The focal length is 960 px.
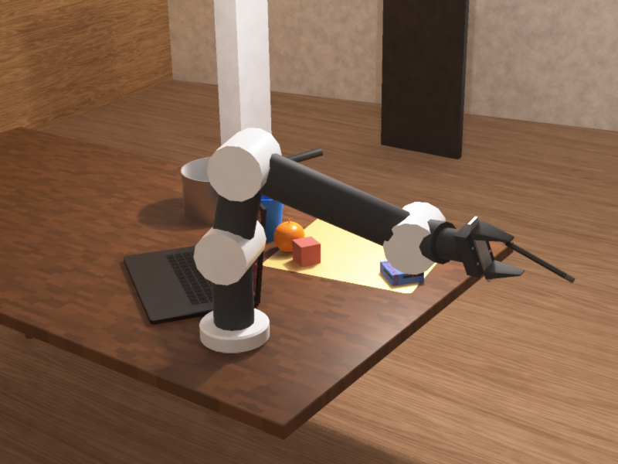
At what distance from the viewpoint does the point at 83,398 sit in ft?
9.27

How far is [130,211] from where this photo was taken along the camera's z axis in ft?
8.11

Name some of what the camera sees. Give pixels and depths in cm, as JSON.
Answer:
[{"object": "block", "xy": [306, 251], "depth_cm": 213.2}]

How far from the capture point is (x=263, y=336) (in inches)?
71.36

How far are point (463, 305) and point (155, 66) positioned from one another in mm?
3534

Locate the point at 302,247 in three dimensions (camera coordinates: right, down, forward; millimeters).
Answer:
(-15, 33, 2125)

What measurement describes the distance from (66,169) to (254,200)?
4.083ft

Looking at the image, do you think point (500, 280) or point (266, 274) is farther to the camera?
point (500, 280)

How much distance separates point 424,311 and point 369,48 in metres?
3.97

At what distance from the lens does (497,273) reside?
5.475 ft

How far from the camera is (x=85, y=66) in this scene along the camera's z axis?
5.62 metres

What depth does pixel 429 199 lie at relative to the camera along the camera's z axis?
4300 millimetres

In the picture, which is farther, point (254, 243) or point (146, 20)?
point (146, 20)

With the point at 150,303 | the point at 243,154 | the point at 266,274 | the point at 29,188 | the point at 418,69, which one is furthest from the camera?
the point at 418,69

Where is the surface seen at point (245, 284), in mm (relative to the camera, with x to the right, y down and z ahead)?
(-118, 98, 1777)

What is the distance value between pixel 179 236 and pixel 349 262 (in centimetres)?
43.7

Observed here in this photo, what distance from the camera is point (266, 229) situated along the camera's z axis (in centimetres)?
225.9

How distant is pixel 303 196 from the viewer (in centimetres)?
169.8
